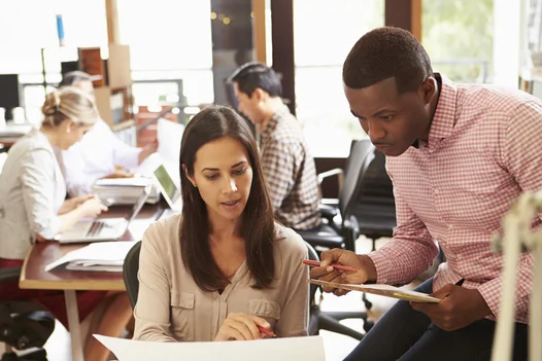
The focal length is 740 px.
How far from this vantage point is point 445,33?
237 inches

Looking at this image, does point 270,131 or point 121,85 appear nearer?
point 270,131

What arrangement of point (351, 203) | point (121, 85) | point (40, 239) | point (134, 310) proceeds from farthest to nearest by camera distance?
1. point (121, 85)
2. point (351, 203)
3. point (40, 239)
4. point (134, 310)

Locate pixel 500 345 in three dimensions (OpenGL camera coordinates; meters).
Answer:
(0.13, -0.09, -0.42)

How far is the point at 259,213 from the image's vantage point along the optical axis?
5.98 ft

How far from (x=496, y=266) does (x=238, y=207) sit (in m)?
0.61

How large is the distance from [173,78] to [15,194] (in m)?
3.97

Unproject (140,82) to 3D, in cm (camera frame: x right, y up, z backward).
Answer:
(-121, 91, -681)

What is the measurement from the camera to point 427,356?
1.56 metres

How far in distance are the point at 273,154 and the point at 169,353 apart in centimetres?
207

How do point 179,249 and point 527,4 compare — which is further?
point 527,4

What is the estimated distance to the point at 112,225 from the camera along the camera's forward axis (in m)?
2.87

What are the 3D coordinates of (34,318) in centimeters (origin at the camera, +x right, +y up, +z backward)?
(-89, -52, -275)

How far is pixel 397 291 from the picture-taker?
130cm

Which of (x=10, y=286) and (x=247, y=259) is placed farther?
(x=10, y=286)

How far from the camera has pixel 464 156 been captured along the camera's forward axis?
5.06 ft

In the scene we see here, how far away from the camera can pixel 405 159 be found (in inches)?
66.9

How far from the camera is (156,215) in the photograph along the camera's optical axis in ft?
10.3

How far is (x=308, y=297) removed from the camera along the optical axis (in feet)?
5.93

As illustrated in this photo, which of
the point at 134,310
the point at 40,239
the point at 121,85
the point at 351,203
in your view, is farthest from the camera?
the point at 121,85

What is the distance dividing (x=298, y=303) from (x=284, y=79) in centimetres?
460

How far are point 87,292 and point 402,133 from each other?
1.92 metres

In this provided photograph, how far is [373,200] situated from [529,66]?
2212mm
